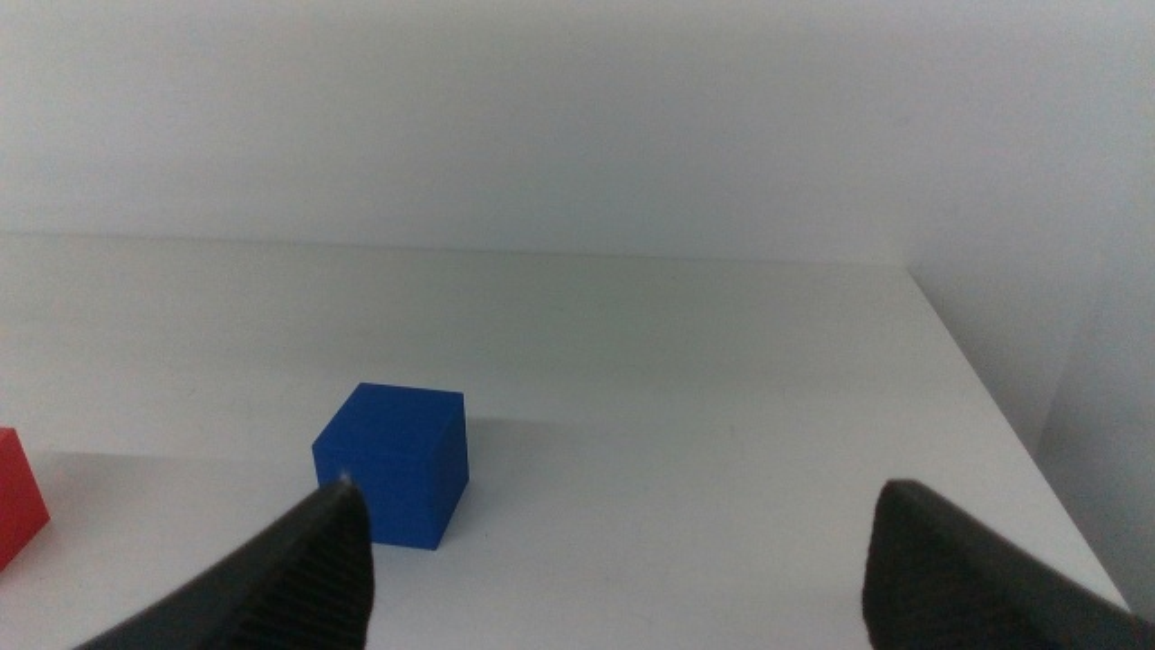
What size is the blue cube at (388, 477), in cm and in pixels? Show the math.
True size ≈ 6.9 cm
Edge pixels: (382, 543), (398, 387)
Size in pixels = sqrt((398 - 382)^2 + (543 - 387)^2) = 157 px
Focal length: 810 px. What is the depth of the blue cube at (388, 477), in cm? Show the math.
Distance from the camera = focal length * true size / size in pixels = 810 * 6.9 / 157 = 35.6 cm
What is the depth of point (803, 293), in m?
0.599
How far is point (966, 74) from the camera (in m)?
0.561
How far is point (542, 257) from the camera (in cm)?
65.0
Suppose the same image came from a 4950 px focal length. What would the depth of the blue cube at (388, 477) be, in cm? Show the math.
Distance from the camera = focal length * true size / size in pixels = 4950 * 6.9 / 157 = 217.5 cm
